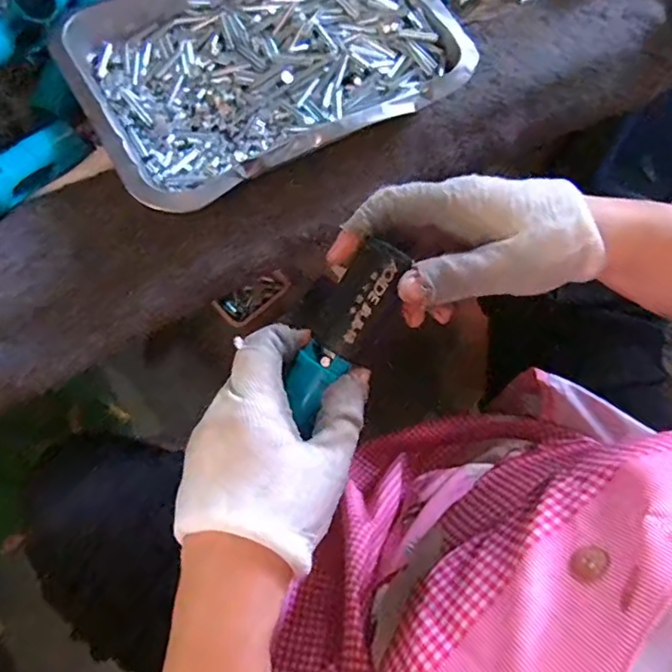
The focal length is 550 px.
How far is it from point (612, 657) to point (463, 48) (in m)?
0.36

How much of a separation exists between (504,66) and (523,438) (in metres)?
0.32

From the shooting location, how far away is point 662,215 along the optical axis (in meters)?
0.29

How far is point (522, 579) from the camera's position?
242 millimetres

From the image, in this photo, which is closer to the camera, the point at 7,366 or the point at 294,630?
the point at 7,366

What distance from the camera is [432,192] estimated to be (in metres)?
0.27

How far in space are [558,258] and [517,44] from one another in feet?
0.84

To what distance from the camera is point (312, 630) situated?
43.0cm

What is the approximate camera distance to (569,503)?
26.7cm

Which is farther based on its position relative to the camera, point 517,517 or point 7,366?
point 7,366

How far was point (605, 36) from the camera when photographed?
435 mm

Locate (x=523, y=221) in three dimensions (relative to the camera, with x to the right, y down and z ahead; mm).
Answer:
(91, -56, 264)

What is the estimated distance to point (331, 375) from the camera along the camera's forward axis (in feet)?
0.92

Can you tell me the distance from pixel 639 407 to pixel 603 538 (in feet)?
1.81

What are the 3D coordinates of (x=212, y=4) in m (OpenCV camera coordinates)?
(-0.092, -0.247, 0.401)

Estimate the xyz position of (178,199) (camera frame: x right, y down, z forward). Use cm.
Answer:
(-10.2, -8.9, 35.6)

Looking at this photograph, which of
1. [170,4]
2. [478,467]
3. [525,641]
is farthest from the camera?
[478,467]

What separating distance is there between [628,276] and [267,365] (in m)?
0.21

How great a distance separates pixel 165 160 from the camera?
354 mm

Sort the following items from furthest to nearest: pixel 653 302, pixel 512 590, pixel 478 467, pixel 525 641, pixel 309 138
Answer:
pixel 478 467 > pixel 309 138 > pixel 653 302 > pixel 512 590 > pixel 525 641

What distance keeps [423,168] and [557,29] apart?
0.16 m

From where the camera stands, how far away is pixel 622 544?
0.23m

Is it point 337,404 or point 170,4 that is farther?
point 170,4
